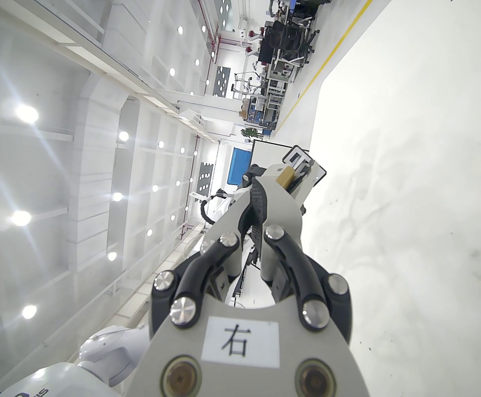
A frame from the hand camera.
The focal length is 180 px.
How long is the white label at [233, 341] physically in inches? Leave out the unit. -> 1.1
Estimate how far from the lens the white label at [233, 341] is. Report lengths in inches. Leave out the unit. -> 2.4
